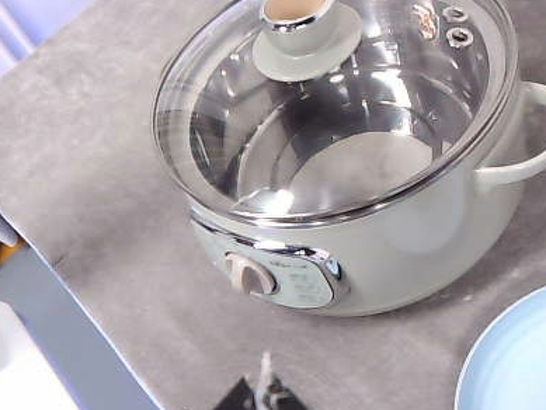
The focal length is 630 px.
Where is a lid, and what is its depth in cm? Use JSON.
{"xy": [348, 80], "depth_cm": 50.8}
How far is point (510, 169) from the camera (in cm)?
35.2
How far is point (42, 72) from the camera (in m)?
0.780
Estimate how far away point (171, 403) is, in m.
0.486
